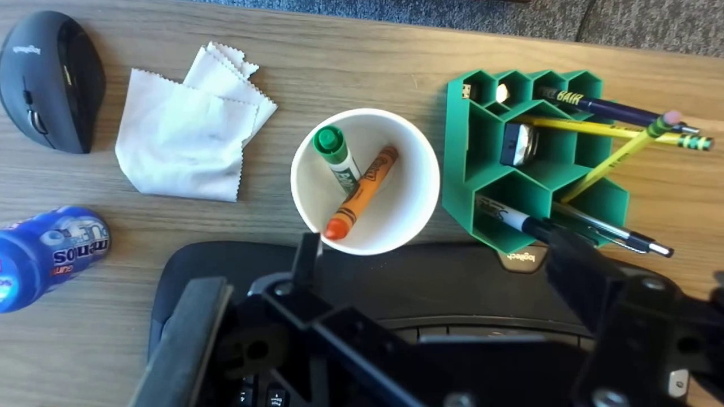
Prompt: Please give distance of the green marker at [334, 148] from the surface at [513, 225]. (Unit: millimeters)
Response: 142 millimeters.

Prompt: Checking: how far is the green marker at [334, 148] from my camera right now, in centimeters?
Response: 23.7 centimeters.

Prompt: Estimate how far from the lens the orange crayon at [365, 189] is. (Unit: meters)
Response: 0.285 meters.

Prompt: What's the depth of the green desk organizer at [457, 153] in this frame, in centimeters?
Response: 31.2 centimeters.

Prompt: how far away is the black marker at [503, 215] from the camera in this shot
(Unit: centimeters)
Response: 29.8 centimeters.

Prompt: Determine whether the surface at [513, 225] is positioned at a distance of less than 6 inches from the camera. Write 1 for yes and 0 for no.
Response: 0

